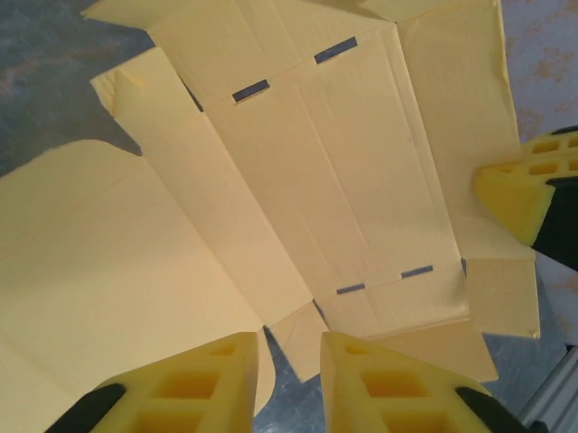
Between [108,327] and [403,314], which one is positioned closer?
[108,327]

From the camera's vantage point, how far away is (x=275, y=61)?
0.170 meters

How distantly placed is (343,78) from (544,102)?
0.562m

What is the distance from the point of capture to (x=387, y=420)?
57 millimetres

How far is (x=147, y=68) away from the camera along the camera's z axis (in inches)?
6.37

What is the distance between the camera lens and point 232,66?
172 millimetres

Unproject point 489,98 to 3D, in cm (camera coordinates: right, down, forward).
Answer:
(9.0, -5.2, 15.6)

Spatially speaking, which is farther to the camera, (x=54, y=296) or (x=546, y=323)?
(x=546, y=323)

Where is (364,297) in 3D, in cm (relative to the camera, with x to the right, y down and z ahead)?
(5.3, 5.4, 23.8)

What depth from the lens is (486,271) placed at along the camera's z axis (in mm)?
200

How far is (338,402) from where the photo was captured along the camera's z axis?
0.067m

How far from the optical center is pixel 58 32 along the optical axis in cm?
24.1

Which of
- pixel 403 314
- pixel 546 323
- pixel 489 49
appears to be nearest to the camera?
pixel 489 49

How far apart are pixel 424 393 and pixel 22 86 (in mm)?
272

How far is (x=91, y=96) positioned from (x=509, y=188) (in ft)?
0.853

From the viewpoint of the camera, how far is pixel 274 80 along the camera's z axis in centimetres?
17.6

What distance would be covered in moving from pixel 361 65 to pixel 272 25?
45 mm
